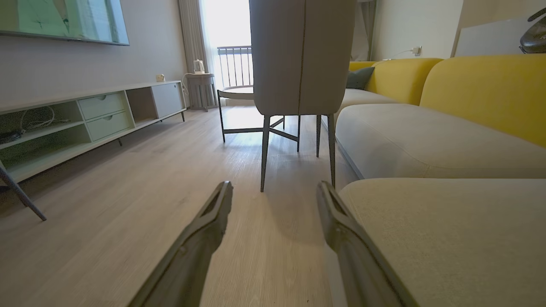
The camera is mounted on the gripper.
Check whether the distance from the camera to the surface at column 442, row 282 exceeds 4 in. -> yes
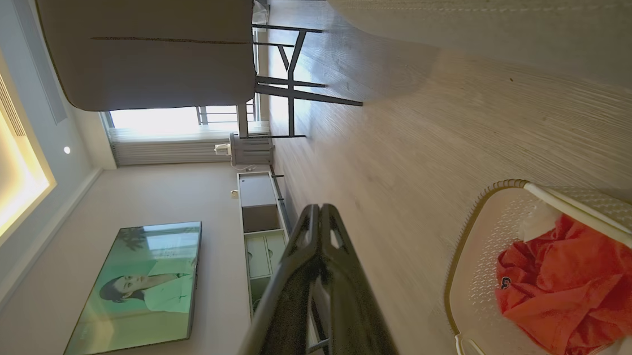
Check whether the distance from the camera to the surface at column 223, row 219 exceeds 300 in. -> no
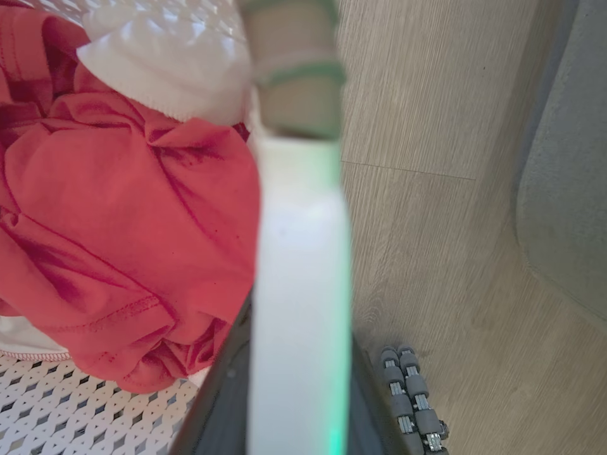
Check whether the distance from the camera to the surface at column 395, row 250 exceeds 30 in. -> no
